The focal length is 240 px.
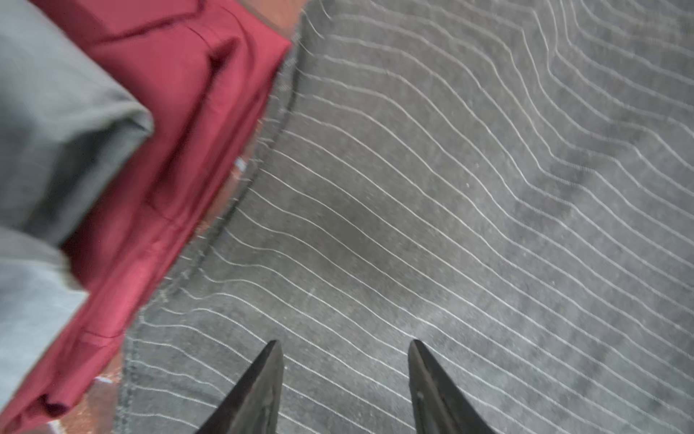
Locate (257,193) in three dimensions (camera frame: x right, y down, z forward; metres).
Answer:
(-0.052, -0.013, 0.144)

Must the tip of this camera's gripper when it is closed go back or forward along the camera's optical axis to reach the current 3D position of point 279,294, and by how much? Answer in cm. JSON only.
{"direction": "forward", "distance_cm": 5.2}

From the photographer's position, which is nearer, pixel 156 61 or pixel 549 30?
pixel 156 61

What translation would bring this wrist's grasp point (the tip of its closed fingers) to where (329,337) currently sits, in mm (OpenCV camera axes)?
(-9, 19, 55)

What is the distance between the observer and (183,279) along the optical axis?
5.54 inches

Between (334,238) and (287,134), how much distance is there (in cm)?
6.4

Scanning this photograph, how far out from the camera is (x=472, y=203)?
0.151m

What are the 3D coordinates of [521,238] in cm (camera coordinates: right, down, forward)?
(11.1, 1.3, 15.3)

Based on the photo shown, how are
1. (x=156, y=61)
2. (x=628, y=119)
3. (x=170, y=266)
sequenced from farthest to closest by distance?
(x=628, y=119) → (x=170, y=266) → (x=156, y=61)

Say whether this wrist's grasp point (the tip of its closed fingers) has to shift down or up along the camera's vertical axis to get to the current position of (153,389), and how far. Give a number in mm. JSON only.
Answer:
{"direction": "down", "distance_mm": 43}

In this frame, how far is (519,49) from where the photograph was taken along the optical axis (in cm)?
15.4

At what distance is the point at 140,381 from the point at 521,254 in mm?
239

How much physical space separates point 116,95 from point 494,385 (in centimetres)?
24.6

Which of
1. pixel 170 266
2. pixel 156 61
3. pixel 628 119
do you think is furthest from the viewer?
pixel 628 119

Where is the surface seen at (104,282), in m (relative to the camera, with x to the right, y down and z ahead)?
(-0.119, 0.031, 0.120)

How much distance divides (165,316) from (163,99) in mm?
110

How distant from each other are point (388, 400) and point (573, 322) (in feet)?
0.413

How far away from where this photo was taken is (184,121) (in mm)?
116

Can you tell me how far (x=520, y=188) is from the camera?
15.2 cm

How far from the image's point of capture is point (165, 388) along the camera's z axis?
0.463ft

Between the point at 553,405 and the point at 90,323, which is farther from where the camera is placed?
the point at 553,405

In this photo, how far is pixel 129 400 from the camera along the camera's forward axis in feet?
0.457

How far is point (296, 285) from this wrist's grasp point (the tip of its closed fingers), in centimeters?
6.1

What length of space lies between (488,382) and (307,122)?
0.191 meters

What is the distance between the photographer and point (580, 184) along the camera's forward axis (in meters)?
0.155

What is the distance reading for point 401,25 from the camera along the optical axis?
148 millimetres

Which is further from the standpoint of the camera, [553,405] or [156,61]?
[553,405]
